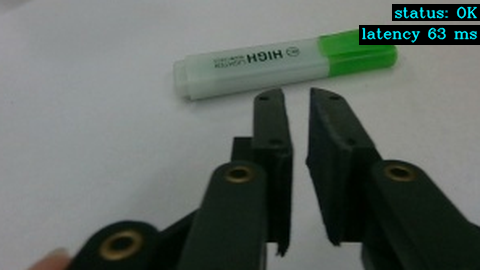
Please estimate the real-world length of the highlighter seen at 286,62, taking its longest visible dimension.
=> around 12.7 cm
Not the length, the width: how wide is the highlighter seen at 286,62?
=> around 2.4 cm
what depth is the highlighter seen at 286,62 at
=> around 19.7 cm
